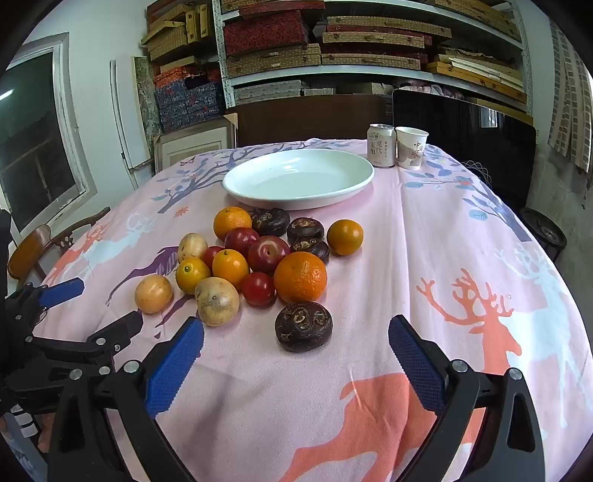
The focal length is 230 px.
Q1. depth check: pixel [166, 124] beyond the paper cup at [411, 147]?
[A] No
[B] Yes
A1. B

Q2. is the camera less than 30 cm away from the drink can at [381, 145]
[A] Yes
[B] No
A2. B

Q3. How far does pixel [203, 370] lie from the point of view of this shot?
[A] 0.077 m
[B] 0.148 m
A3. B

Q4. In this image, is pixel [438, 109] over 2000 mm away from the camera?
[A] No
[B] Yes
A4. A

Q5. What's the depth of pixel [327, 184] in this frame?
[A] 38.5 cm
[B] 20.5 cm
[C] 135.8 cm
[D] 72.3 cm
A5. A

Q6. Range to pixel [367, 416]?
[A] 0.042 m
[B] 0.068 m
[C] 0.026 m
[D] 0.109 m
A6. D

